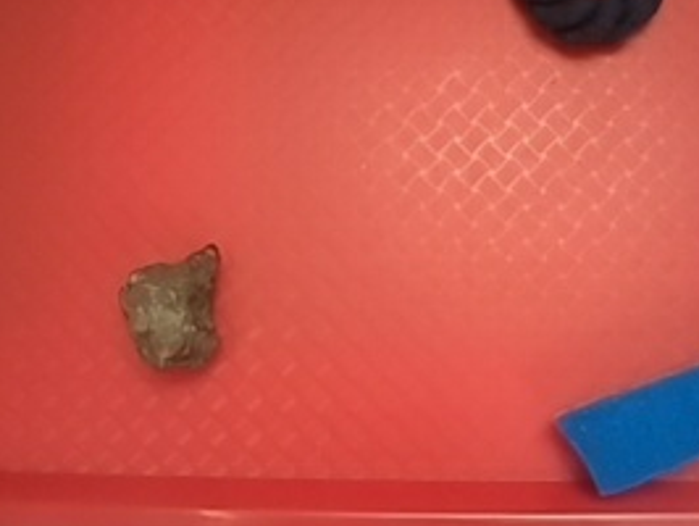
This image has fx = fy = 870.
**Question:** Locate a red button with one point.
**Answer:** Not found

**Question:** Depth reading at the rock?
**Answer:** 10 inches

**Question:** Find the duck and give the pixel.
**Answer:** Can't see any duck

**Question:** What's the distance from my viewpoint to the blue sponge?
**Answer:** 11 inches

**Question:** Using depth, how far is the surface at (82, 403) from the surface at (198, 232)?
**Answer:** 3 inches

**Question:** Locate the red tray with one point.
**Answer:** (432, 503)

